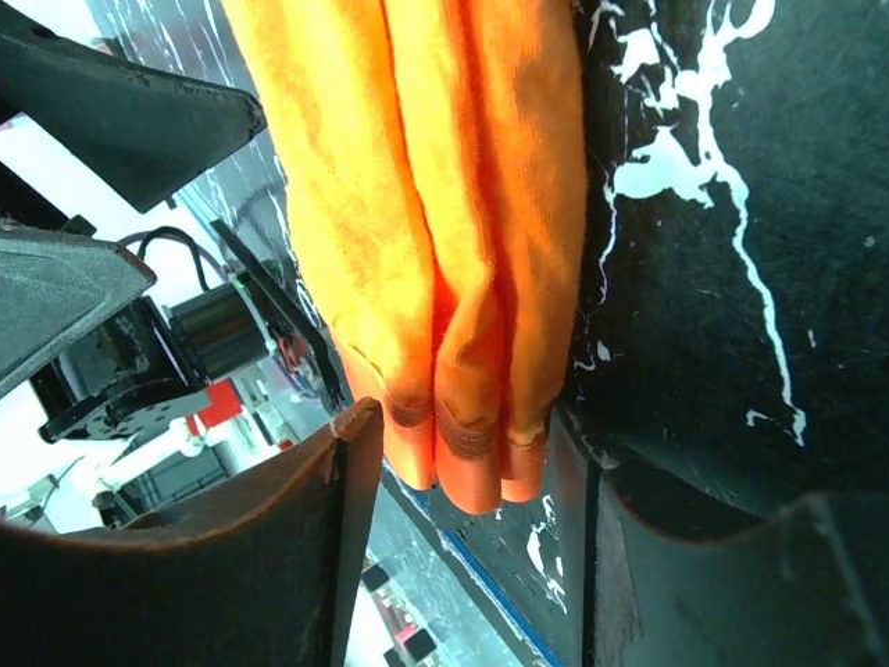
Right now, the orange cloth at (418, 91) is 8 centimetres from the gripper tips.
